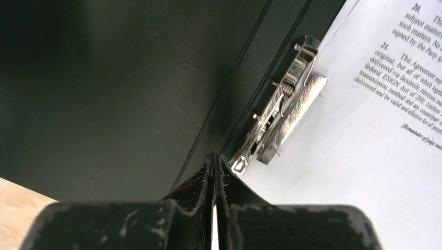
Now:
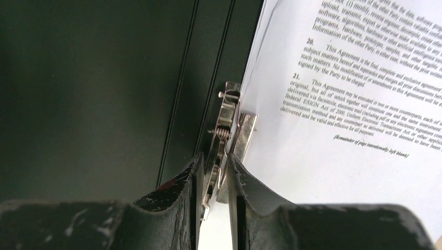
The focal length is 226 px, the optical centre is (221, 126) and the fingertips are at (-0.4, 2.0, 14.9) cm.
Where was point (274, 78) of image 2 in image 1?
[360, 43]
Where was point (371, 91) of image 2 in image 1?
out of view
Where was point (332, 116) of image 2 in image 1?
[409, 101]
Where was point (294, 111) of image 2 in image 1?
[368, 85]
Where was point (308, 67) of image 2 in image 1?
[402, 39]
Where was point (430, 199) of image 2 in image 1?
out of view
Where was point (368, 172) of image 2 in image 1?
[425, 175]
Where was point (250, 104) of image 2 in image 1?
[324, 66]
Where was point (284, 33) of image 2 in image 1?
out of view
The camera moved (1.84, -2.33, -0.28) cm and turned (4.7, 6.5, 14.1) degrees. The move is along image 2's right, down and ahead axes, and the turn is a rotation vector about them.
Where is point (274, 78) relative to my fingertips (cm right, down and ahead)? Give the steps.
In image 1: (360, 43)
Lens distortion: small
Corrected for the turn = (360, 43) rotated by (-4.7, -6.5, -14.1) degrees = (304, 42)
Shift in y = 42 - 78 = -36 px
Pixels from centre = 42 - 126 = -84 px
Depth = (focal length × move down - pixels from centre × move ahead) / shift = (226 × (-2.33) - (-84) × (-0.28)) / (-36) = (-526.58 - 23.52) / (-36) = -550.1 / (-36) = 15.3 cm
Right of the camera = (x - centre x) × depth / focal length = (274 - 221) × 15.3 / 226 = 3.6 cm
Down from the camera = (y - centre y) × depth / focal length = (78 - 126) × 15.3 / 226 = -3.2 cm
Offset = (right, down, depth) - fingertips = (3.6, -3.2, 15.3) - (-0.4, 2.0, 14.9) = (4.0, -5.2, 0.4) cm
Would closing now pinch that exact spot? no
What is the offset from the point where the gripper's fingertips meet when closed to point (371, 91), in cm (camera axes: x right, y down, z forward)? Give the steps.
In image 1: out of view, so can't triangulate
Depth ≈ 15.7 cm
Right of the camera ≈ 10.6 cm
Down from the camera ≈ -2.4 cm
Offset = (right, down, depth) - fingertips = (10.6, -2.4, 15.7) - (-0.4, 2.0, 14.9) = (11.0, -4.4, 0.8) cm
Would closing now pinch that exact spot? no
